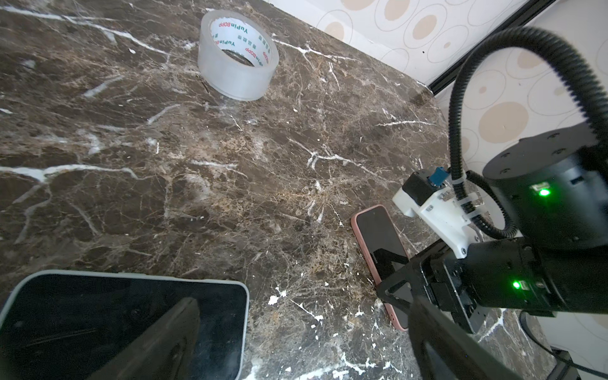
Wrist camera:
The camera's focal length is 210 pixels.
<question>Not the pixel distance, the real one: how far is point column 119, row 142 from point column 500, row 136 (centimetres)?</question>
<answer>83</answer>
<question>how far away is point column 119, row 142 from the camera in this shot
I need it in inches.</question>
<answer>8</answer>
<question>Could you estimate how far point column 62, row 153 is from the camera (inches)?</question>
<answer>7</answer>
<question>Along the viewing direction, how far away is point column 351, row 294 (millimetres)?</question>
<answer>261</answer>
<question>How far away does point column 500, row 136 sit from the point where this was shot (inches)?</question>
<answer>23</answer>
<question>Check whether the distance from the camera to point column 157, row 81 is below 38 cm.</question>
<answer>Yes.</answer>
